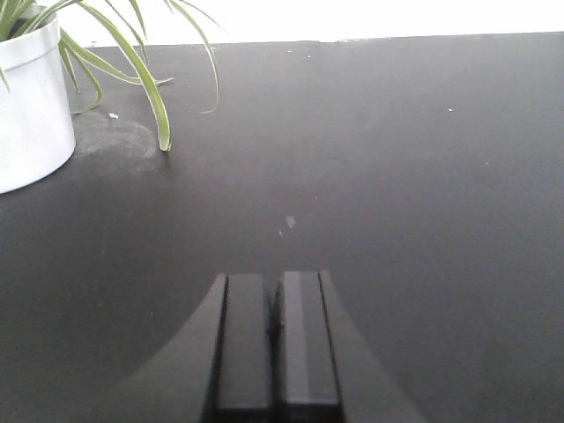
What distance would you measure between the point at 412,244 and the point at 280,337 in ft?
0.83

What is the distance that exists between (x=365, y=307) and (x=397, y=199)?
0.12 m

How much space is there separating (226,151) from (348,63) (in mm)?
292

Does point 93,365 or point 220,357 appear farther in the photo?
point 93,365

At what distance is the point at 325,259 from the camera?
0.32 metres

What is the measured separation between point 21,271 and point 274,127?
0.28 meters

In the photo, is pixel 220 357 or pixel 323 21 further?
pixel 323 21

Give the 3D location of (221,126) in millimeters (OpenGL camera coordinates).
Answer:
(-57, 76, -494)

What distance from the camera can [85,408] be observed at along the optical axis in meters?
0.23

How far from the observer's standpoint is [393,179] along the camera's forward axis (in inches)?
15.56

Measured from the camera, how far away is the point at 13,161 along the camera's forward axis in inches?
14.99

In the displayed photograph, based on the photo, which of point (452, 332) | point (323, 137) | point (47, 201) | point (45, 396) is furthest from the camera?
point (323, 137)

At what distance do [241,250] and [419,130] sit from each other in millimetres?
254

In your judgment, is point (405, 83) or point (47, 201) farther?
point (405, 83)

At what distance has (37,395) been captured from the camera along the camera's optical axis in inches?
9.33

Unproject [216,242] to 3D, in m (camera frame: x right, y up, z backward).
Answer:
(-0.043, -0.038, -0.334)

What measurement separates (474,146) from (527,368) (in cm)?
24.9

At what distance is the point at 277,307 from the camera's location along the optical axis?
102mm

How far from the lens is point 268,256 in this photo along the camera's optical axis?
1.050 ft

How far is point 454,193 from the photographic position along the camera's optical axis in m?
0.37

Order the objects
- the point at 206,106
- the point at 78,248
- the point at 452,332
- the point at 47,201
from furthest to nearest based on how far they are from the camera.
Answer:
the point at 206,106
the point at 47,201
the point at 78,248
the point at 452,332

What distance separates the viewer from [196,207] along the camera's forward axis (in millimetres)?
372

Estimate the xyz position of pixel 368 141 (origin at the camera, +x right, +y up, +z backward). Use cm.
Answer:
(10.0, 5.4, -45.2)
